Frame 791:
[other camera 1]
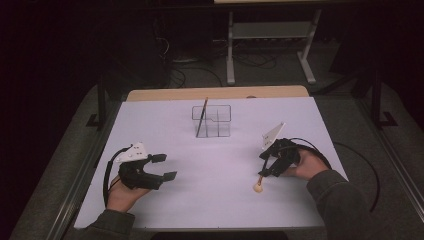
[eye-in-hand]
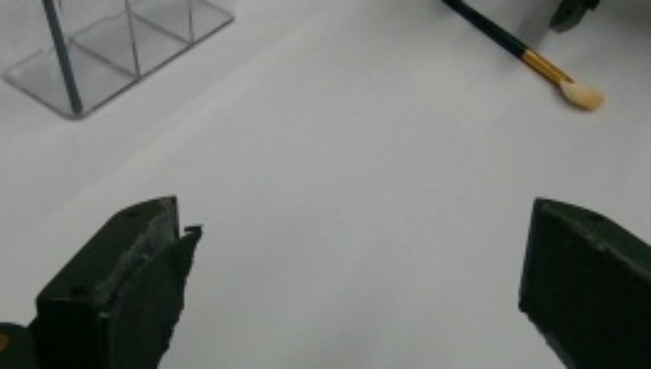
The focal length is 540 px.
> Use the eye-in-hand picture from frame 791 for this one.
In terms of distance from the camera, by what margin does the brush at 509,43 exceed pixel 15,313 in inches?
6.1 in
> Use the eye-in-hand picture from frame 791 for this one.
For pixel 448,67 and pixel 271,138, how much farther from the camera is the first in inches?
2.3 in
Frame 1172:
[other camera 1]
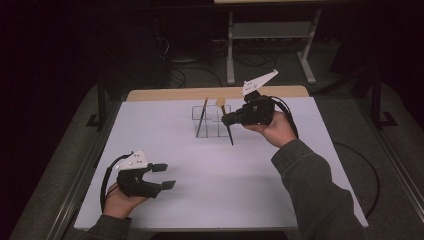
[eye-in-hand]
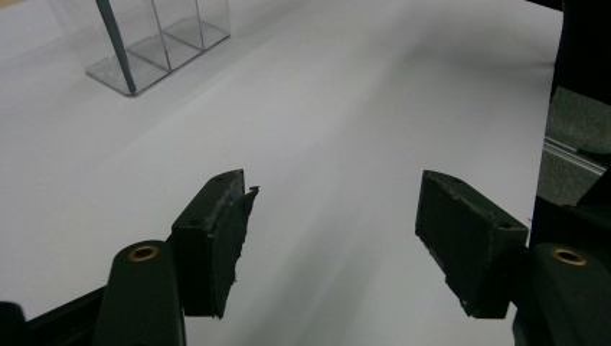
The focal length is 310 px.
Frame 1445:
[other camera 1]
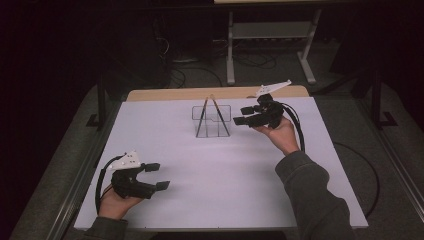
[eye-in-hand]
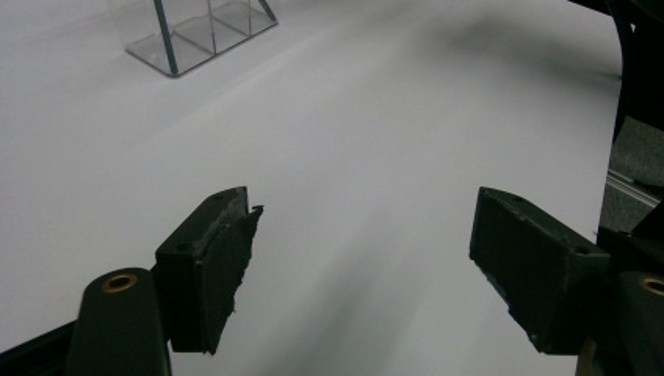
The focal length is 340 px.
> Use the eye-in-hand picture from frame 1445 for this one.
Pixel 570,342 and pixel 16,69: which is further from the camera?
pixel 16,69
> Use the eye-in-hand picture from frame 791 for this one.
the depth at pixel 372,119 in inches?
11.2 in
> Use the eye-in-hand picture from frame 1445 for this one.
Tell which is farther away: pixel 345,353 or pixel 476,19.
pixel 476,19
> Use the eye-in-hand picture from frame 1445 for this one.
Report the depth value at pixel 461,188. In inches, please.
9.1 in
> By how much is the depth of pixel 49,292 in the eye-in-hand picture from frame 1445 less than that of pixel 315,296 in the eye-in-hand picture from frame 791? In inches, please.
2.2 in
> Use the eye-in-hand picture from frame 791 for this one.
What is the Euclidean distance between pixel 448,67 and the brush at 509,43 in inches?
2.0 in
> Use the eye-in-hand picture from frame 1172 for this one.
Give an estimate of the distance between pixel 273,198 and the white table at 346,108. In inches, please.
4.4 in
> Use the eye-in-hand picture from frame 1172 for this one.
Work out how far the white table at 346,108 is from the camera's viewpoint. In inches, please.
10.7 in
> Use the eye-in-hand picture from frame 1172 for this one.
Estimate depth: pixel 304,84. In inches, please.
11.2 in
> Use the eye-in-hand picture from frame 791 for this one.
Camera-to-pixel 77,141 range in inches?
9.8 in
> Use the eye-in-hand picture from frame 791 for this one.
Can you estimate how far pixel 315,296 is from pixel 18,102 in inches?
7.0 in
